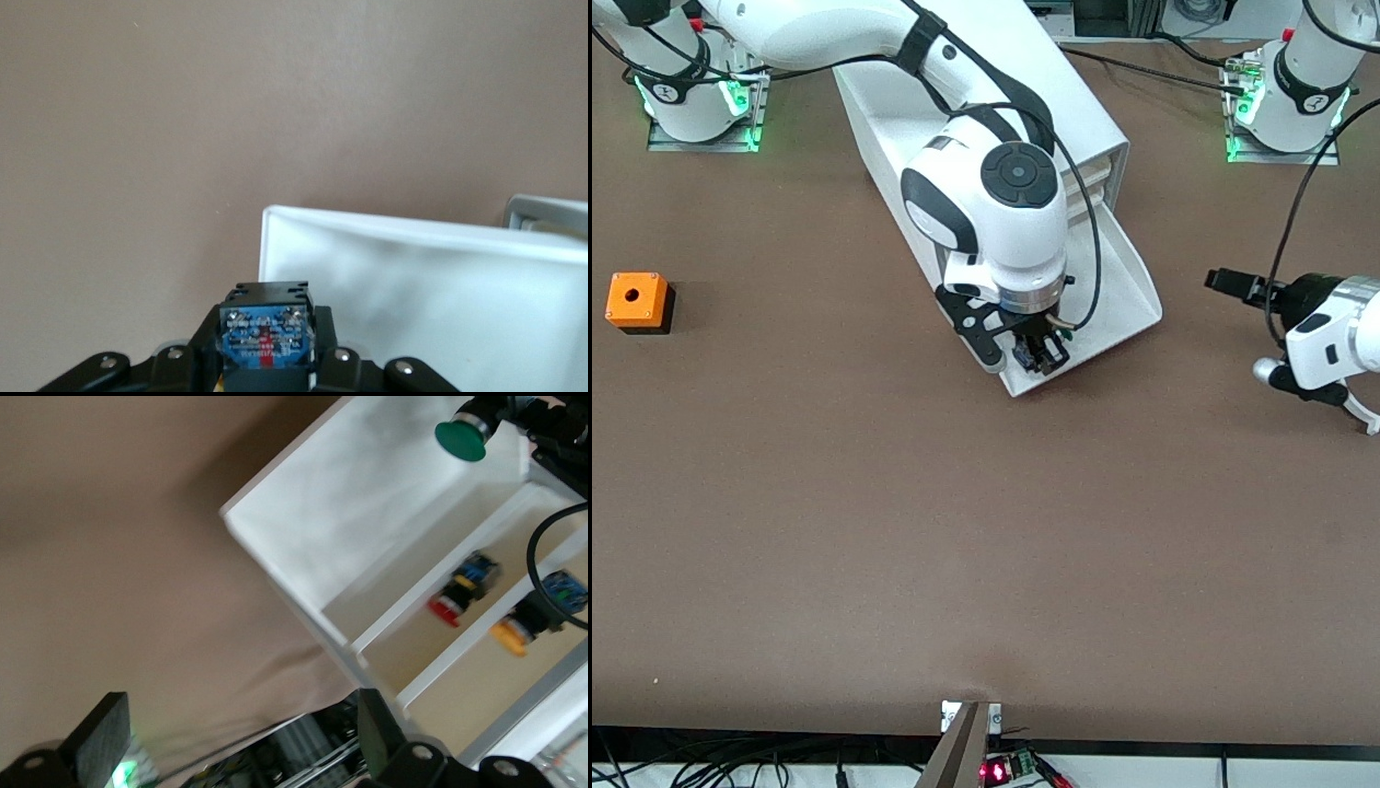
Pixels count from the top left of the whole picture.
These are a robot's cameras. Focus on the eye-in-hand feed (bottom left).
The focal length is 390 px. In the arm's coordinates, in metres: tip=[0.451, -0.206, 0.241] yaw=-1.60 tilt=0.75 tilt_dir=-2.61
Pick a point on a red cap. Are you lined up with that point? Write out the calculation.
Red cap: at (463, 589)
Where the gripper would land if lowered vertically: (128, 462)
Gap right in the picture ≈ 0.264 m
Gap up in the picture ≈ -0.129 m
Picture right, in the arm's axes = (cos(yaw), sin(yaw)) = (cos(-1.60), sin(-1.60)) = (-0.029, -1.000)
Picture up, in the arm's axes = (-sin(yaw), cos(yaw)) = (1.000, -0.029)
Move = gap right × picture right + gap up × picture up = 0.264 × (-0.029, -1.000) + (-0.129) × (1.000, -0.029) = (-0.137, -0.260) m
Target = tip + move = (0.451, -0.206) + (-0.137, -0.260) = (0.314, -0.466) m
Distance to move = √((-0.137)² + (-0.260)²) = 0.294 m
Lined up (within 0.02 m)? 0.294 ≥ 0.02, so no
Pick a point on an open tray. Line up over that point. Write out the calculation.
Open tray: at (347, 518)
Where the gripper would land if lowered vertically: (128, 462)
Gap right in the picture ≈ 0.186 m
Gap up in the picture ≈ -0.078 m
Picture right, in the arm's axes = (cos(yaw), sin(yaw)) = (cos(-1.60), sin(-1.60)) = (-0.029, -1.000)
Picture up, in the arm's axes = (-sin(yaw), cos(yaw)) = (1.000, -0.029)
Move = gap right × picture right + gap up × picture up = 0.186 × (-0.029, -1.000) + (-0.078) × (1.000, -0.029) = (-0.083, -0.184) m
Target = tip + move = (0.451, -0.206) + (-0.083, -0.184) = (0.368, -0.390) m
Distance to move = √((-0.083)² + (-0.184)²) = 0.202 m
Lined up already (within 0.02 m)? 0.202 ≥ 0.02, so no
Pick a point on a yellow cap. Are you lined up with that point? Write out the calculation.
Yellow cap: at (533, 612)
Where the gripper would land if lowered vertically: (128, 462)
Gap right in the picture ≈ 0.274 m
Gap up in the picture ≈ -0.109 m
Picture right, in the arm's axes = (cos(yaw), sin(yaw)) = (cos(-1.60), sin(-1.60)) = (-0.029, -1.000)
Picture up, in the arm's axes = (-sin(yaw), cos(yaw)) = (1.000, -0.029)
Move = gap right × picture right + gap up × picture up = 0.274 × (-0.029, -1.000) + (-0.109) × (1.000, -0.029) = (-0.117, -0.271) m
Target = tip + move = (0.451, -0.206) + (-0.117, -0.271) = (0.334, -0.477) m
Distance to move = √((-0.117)² + (-0.271)²) = 0.295 m
Lined up (within 0.02 m)? 0.295 ≥ 0.02, so no
